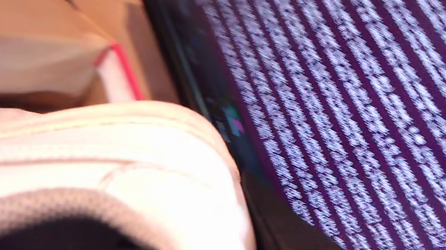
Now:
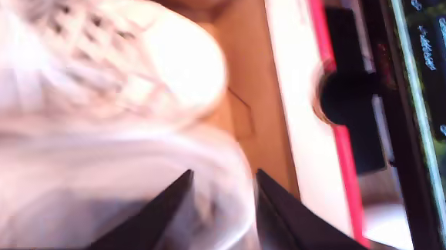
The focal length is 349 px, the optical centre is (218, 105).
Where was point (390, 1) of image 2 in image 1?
[195, 99]
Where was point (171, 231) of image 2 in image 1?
on the gripper
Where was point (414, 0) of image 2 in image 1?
[207, 96]
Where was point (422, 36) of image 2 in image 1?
[216, 120]
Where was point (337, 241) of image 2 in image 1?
on the gripper
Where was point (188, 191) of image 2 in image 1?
on the gripper
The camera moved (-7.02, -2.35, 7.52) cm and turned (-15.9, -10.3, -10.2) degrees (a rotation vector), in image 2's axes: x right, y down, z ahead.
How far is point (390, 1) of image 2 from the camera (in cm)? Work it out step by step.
Match in image 1: (195, 99)
Lens distortion: small
With the camera's turn undone = (195, 99) rotated by (15.9, 10.3, 10.2) degrees = (269, 1)
Parallax in x = 269 - 390 = -121 px
Pixels from centre = 269 - 218 = 51 px
Depth = (focal length * move right - pixels from centre * move ahead) / parallax = (349 * (-7.02) - 51 * 7.52) / (-121) = (-2449.98 - 383.52) / (-121) = -2833.5 / (-121) = 23.4 cm
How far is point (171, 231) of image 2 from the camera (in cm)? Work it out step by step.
Match in image 1: it moves with the camera, so can't triangulate
Estimated depth ≈ 9.4 cm
